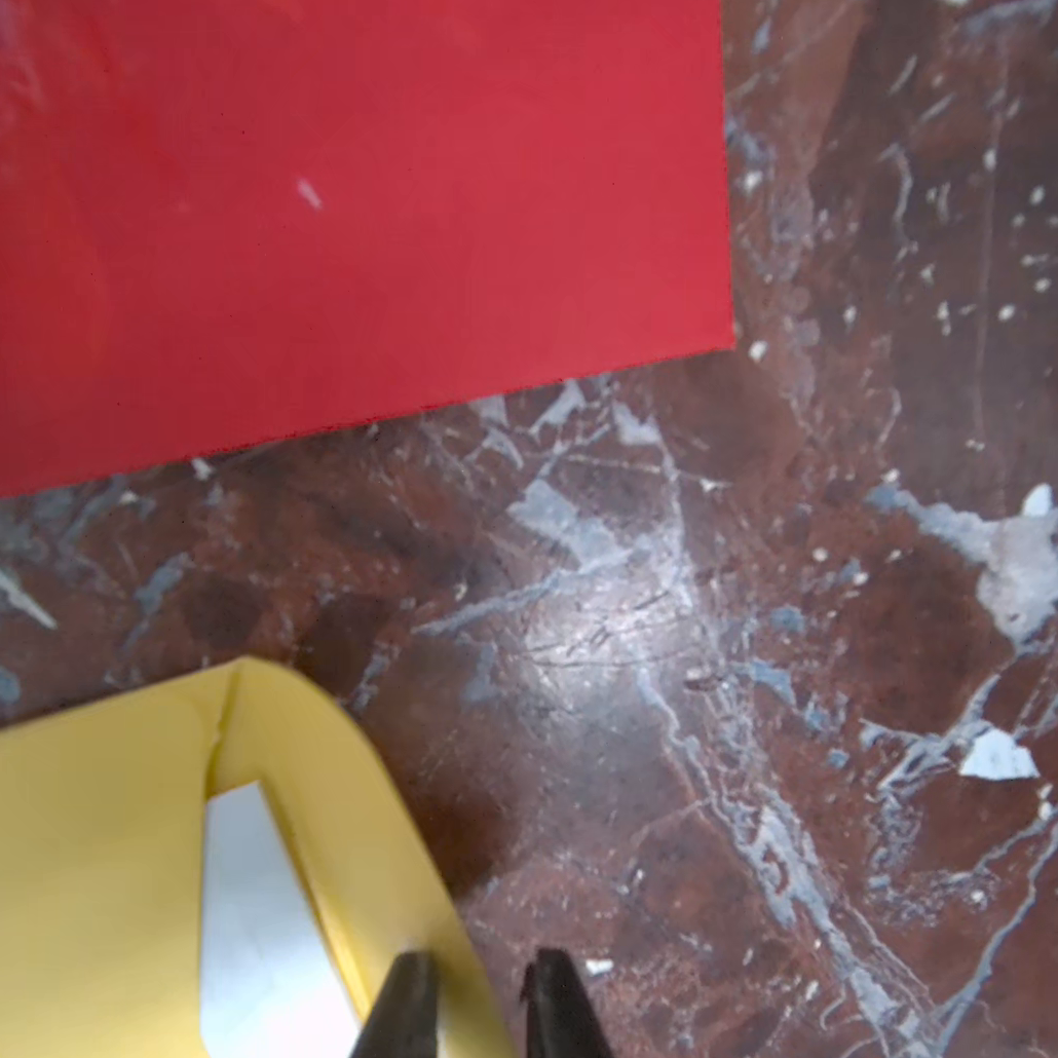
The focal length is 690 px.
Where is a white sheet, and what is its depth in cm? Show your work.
Pixel: (249, 942)
Edges: (199, 994), (324, 941)
Size in the image = sqrt((324 - 199)^2 + (994 - 941)^2) = 136 px
Physical size ≈ 2.0 cm
Depth = focal length * physical size / size in the image = 690 * 2.0 / 136 = 10.1 cm
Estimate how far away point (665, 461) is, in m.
0.09
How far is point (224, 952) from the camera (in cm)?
10.2
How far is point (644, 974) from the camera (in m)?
0.12
